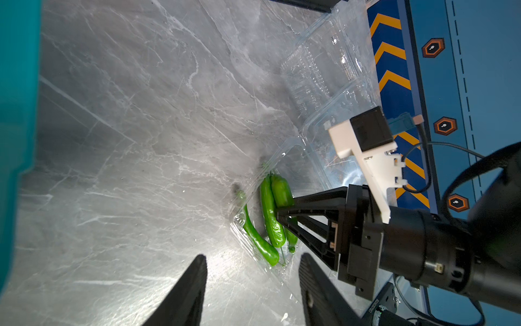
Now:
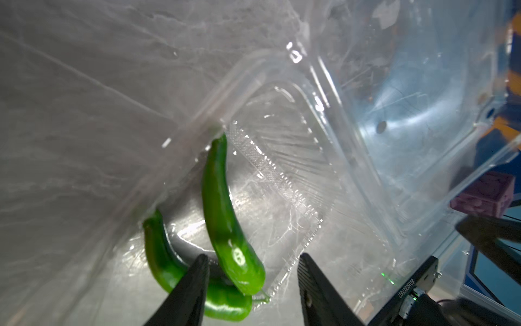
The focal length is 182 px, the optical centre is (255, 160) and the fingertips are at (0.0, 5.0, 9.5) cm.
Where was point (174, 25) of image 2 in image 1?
[253, 124]
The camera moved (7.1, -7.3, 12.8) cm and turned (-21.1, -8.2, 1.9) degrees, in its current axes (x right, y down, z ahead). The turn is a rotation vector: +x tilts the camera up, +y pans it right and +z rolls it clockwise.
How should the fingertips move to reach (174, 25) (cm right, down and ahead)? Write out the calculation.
Match in image 1: (253, 124)
Lens distortion: small
With the camera's turn undone = (253, 124) rotated by (21.1, 8.2, -1.9) degrees = (279, 44)
Disparity in x = 279 - 174 = 105 px
Pixels from centre = 279 - 255 = 24 px
Depth = (focal length * move right - pixels from centre * move ahead) / disparity = (182 * 7.1 - 24 * 12.8) / 105 = (1292.2 - 307.2) / 105 = 985 / 105 = 9.4 cm
Right of the camera ~ -4.1 cm
Down from the camera ~ -6.5 cm
From the fingertips = (right, down, depth) - fingertips = (-4.1, -6.5, 9.4) - (0.0, 5.0, 9.5) = (-4.1, -11.5, -0.1) cm
Between the fingers? no
